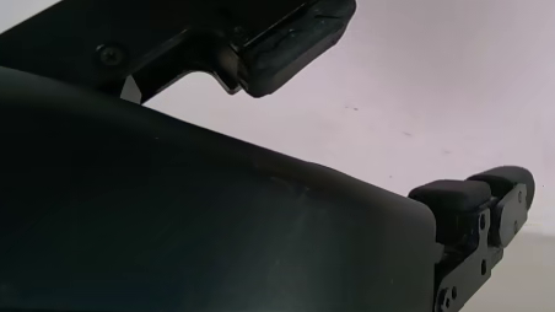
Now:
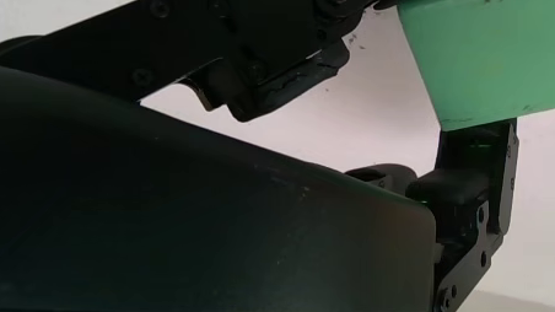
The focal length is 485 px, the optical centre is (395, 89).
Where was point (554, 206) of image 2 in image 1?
out of view
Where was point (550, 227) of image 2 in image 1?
out of view
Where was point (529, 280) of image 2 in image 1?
out of view
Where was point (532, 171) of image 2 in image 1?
out of view
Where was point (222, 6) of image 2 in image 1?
on the gripper
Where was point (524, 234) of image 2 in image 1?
out of view
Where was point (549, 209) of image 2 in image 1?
out of view
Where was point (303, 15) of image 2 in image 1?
on the gripper
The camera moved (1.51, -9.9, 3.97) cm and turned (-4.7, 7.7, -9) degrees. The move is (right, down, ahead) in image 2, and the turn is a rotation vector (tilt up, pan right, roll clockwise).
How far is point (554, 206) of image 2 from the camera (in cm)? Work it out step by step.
Same point in image 1: out of view, so can't triangulate
Depth by eye ≈ 37.6 cm
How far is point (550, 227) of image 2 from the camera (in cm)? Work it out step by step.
Same point in image 1: out of view, so can't triangulate
Depth by eye ≈ 42.2 cm
